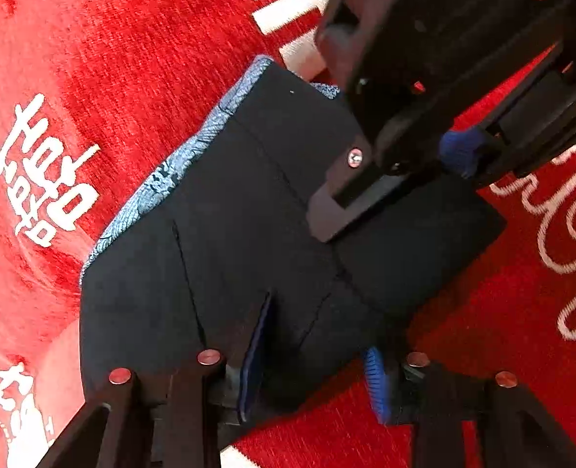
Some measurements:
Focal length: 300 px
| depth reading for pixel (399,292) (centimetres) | 10.2 |
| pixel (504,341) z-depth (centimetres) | 11.8 |
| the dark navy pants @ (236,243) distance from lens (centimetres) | 15.8 |
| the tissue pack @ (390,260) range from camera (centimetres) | tissue pack not found |
